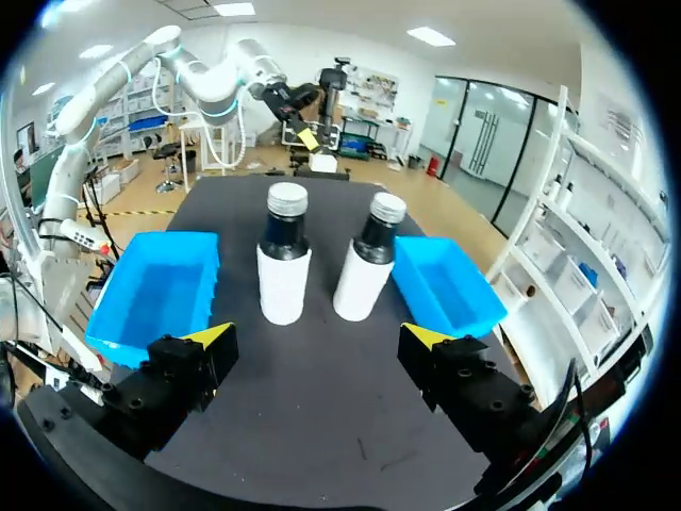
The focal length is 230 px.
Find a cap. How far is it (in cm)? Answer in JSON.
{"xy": [287, 197], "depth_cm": 20.9}
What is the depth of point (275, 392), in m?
0.233
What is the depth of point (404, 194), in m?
2.936
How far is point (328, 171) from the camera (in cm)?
253.8
